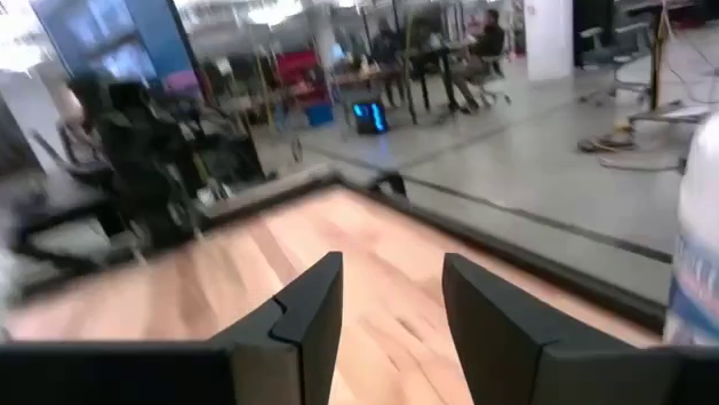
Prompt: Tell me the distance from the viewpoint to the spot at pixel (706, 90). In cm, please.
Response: 339.0 centimeters

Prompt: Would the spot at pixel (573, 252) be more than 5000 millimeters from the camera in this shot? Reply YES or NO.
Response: NO

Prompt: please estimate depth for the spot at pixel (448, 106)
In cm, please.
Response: 572.0 centimeters

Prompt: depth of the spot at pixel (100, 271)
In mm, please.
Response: 655 millimeters

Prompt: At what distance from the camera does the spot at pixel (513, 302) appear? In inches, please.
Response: 2.9 inches

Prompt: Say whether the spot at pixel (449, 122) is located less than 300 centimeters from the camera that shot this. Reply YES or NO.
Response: NO

